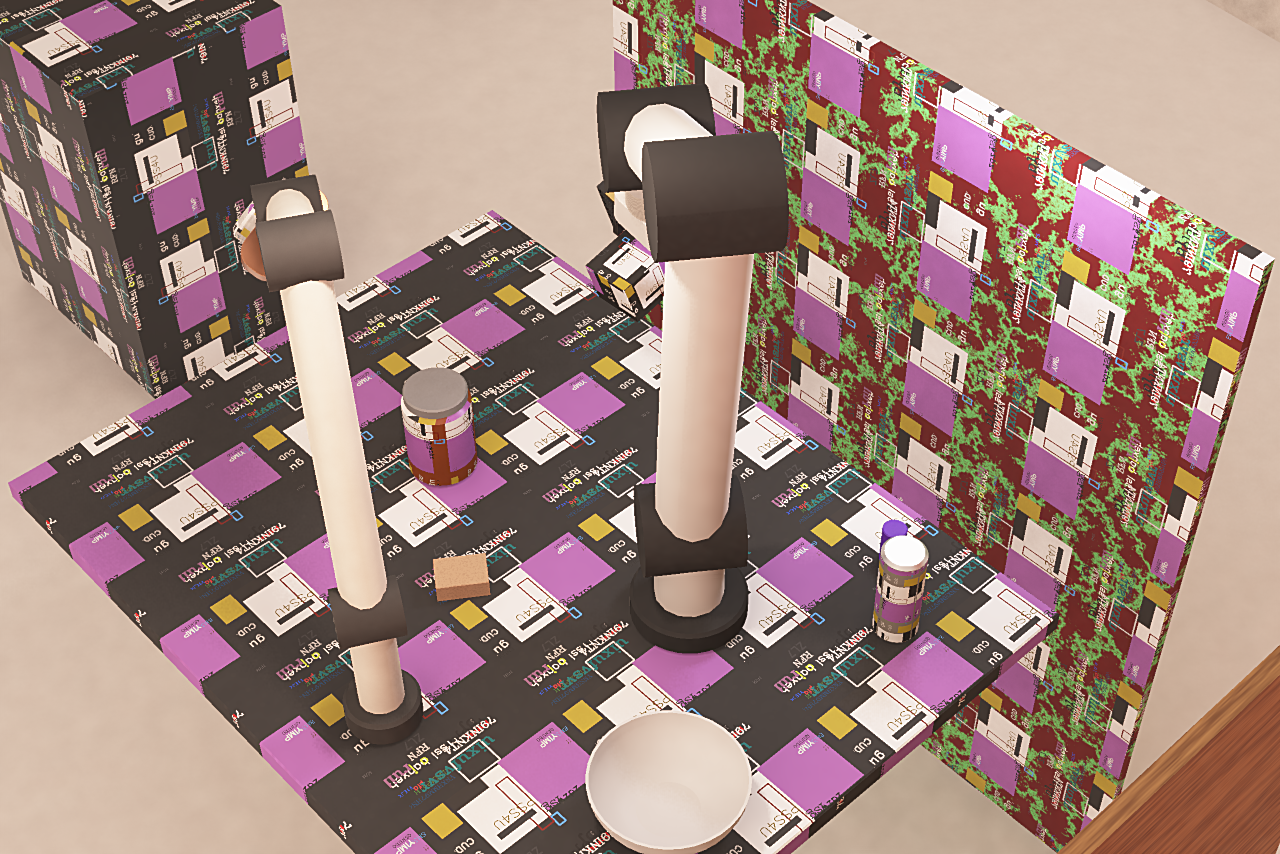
**Question:** Distance of the bowl located at (668, 782) from the lens? Use meters.
**Answer:** The bowl located at (668, 782) sits about 2.11 metres away.

**Question:** Quick one: depth of the jar located at (439, 426)? Use meters.
**Answer:** Roughly 2.35 metres.

**Question:** Checking: how far is the can located at (900, 588) from my camera right now? Use meters.
**Answer:** About 2.18 metres from the camera.

**Question:** I want to know how far the box located at (461, 577) is from the camera. Use meters.
**Answer:** Somewhere near 2.29 metres.

